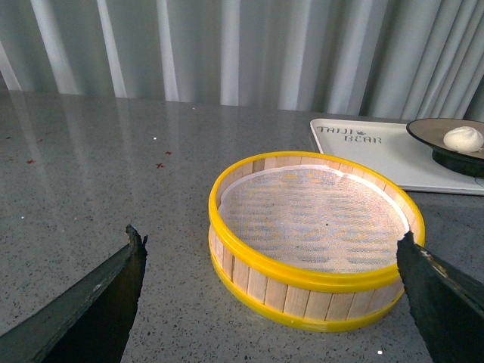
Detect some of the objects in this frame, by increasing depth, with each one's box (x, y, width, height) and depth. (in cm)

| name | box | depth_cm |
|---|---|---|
| yellow rimmed wooden drum | [209, 151, 215, 180] | 31.9 |
| white ball | [443, 126, 41, 27] | 50.8 |
| black round pan | [406, 119, 78, 58] | 57.1 |
| white tray | [311, 119, 173, 76] | 59.6 |

